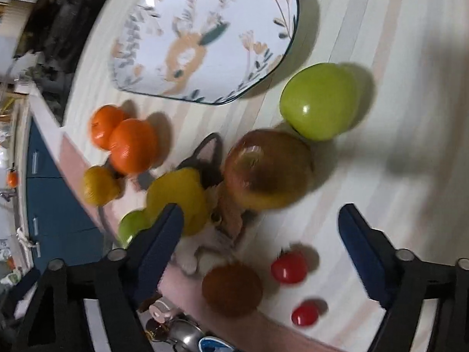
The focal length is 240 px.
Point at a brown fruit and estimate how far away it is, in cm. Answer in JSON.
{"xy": [269, 166], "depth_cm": 15.3}
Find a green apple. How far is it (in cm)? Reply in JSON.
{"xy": [320, 99], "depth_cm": 15.2}
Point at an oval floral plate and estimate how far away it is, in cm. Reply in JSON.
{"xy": [200, 39], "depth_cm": 24.4}
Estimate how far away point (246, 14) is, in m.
0.221
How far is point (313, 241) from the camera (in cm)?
18.9
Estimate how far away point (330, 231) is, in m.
0.185
